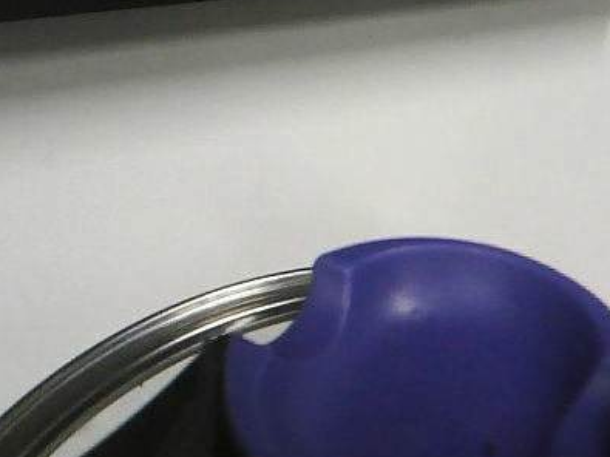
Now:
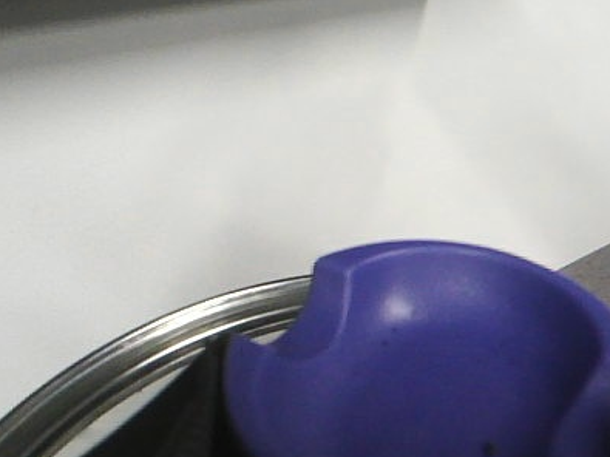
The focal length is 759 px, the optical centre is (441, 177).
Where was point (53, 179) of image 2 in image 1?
[275, 160]
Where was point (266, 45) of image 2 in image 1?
[461, 49]
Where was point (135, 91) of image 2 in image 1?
[347, 86]
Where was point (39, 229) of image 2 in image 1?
[261, 203]
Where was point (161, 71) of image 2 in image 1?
[370, 69]
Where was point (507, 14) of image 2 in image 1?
out of view
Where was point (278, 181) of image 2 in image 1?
[461, 176]
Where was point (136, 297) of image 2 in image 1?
hidden
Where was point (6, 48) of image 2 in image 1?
[249, 44]
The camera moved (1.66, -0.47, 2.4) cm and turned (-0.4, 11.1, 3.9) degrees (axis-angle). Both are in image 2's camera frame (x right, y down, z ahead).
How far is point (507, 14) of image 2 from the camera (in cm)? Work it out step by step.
Match in image 1: out of view, so can't triangulate
Estimated depth ≈ 55.0 cm
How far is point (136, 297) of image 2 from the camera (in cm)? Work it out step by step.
Match in image 1: hidden, so can't triangulate
Estimated depth ≈ 42.5 cm
